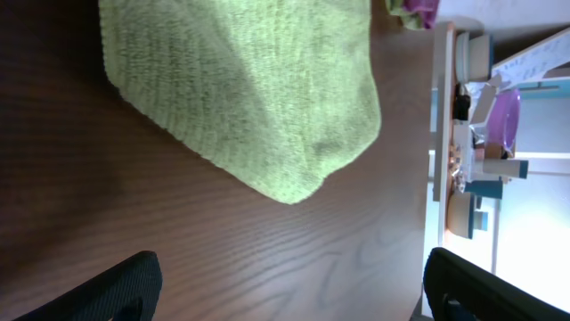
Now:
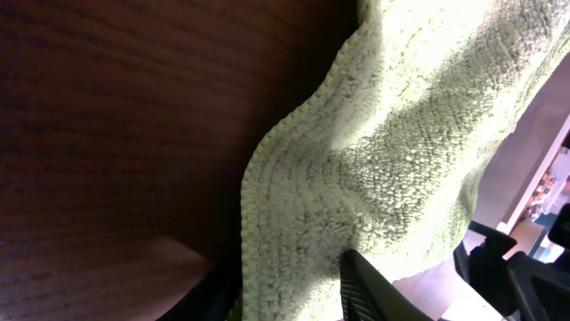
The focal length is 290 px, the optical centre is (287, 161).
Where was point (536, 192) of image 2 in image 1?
[451, 164]
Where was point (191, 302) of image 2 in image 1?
on the gripper
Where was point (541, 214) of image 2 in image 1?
[466, 183]
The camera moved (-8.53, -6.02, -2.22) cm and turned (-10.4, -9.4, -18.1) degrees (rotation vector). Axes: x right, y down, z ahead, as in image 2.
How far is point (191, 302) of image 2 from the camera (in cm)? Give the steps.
In image 1: it moves with the camera, so can't triangulate
Estimated depth ≈ 6.2 cm
